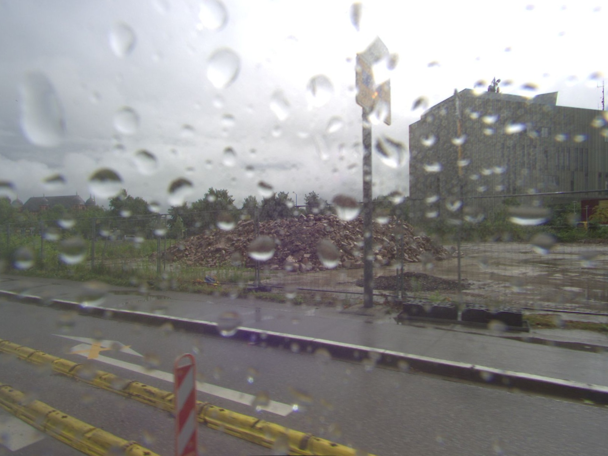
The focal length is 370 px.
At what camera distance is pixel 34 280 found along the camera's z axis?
12678 mm

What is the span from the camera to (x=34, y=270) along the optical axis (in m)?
13.9

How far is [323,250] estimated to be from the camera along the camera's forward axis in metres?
15.5

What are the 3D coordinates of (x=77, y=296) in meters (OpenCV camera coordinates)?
(-5.79, 1.67, 9.30)

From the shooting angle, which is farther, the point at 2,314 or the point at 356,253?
the point at 356,253

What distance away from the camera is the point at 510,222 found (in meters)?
49.7

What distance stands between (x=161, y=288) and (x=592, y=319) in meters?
9.46

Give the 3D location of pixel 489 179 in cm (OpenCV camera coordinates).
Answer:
(3247, -806, 6675)

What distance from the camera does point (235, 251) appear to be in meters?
16.7

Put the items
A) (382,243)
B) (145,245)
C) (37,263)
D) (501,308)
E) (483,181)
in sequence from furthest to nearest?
(483,181)
(145,245)
(382,243)
(37,263)
(501,308)

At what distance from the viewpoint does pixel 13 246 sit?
620 inches

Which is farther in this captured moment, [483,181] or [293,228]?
[483,181]

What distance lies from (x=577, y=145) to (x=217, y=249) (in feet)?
263

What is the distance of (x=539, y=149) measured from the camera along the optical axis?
7006 cm

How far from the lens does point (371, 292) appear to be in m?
6.79

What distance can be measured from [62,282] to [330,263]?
945 centimetres

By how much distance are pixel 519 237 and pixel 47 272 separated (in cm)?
4533

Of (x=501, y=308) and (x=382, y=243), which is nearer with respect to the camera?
(x=501, y=308)

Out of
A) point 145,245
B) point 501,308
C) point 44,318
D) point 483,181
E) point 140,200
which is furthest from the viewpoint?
point 140,200

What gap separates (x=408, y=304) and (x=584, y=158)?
279 ft

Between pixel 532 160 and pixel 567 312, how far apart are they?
74.2 meters

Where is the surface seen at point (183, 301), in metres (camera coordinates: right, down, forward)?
(-2.79, 1.63, 8.55)

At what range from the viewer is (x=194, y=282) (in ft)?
32.9
